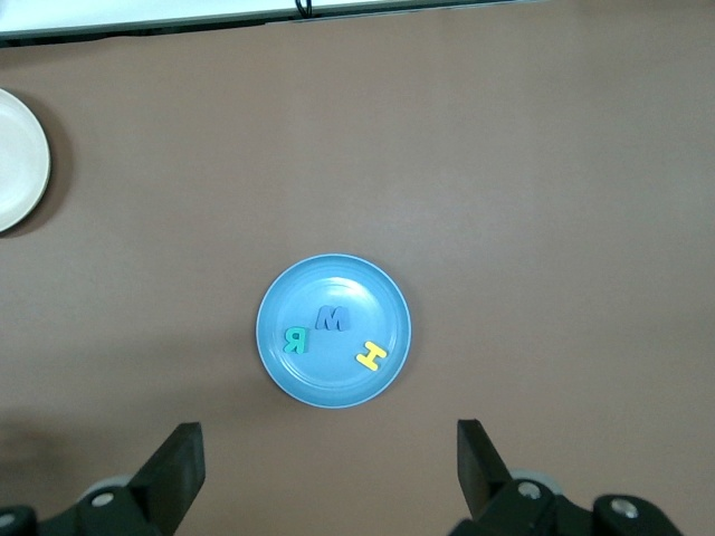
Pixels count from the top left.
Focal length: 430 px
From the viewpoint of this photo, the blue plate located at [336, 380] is 22.3 in away.
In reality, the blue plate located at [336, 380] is 7.8 in wide.
